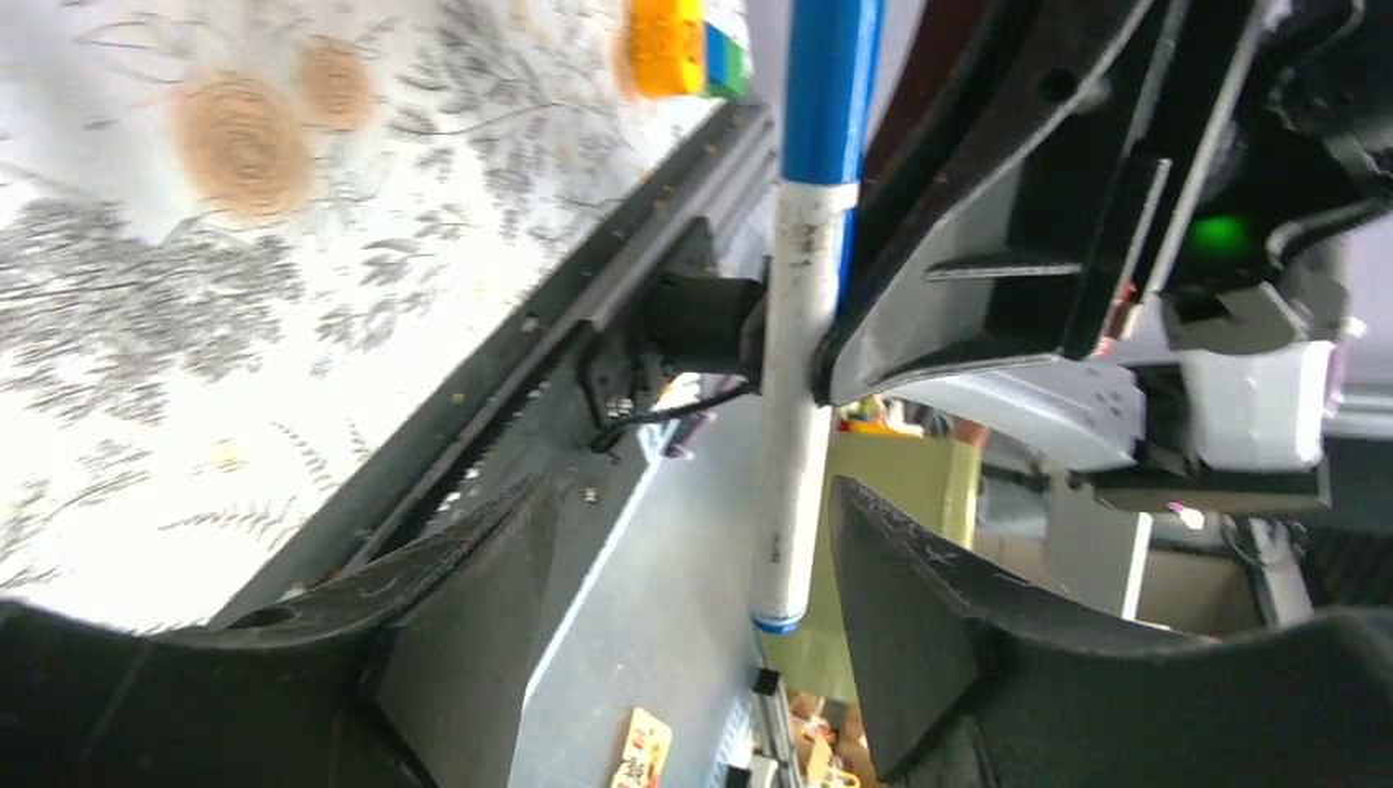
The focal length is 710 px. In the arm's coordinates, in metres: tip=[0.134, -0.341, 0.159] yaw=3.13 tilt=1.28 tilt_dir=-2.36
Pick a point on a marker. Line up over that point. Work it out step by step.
Marker: pixel (833, 41)
Going straight down, the gripper lands at: (216, 437)
Gap right in the image: about -0.011 m (as if seen from straight overhead; perspective puts the point's pixel right of the landing spot)
Gap up in the image: about 0.082 m
Image right, in the arm's axes = (cos(yaw), sin(yaw)) = (cos(3.13), sin(3.13)) = (-1.000, 0.012)
Image up, in the arm's axes = (-sin(yaw), cos(yaw)) = (-0.012, -1.000)
Move = gap right * image right + gap up * image up = -0.011 * (-1.000, 0.012) + 0.082 * (-0.012, -1.000) = (0.010, -0.082) m
Goal = tip + move = (0.134, -0.341) + (0.010, -0.082) = (0.144, -0.423) m
Length of the move = sqrt(0.010^2 + (-0.082)^2) = 0.083 m
Lined up to begin with (within 0.02 m)? 0.083 >= 0.02, so no
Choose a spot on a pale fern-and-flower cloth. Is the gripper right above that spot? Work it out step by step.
Pale fern-and-flower cloth: pixel (229, 337)
Going straight down, the gripper lands at: (216, 437)
Gap right in the image: about 0.006 m
Gap up in the image: about 0.029 m
Image right, in the arm's axes = (cos(yaw), sin(yaw)) = (cos(3.13), sin(3.13)) = (-1.000, 0.012)
Image up, in the arm's axes = (-sin(yaw), cos(yaw)) = (-0.012, -1.000)
Move = gap right * image right + gap up * image up = 0.006 * (-1.000, 0.012) + 0.029 * (-0.012, -1.000) = (-0.006, -0.029) m
Goal = tip + move = (0.134, -0.341) + (-0.006, -0.029) = (0.128, -0.370) m
Length of the move = sqrt((-0.006)^2 + (-0.029)^2) = 0.030 m
Lined up (within 0.02 m)? 0.030 >= 0.02, so no
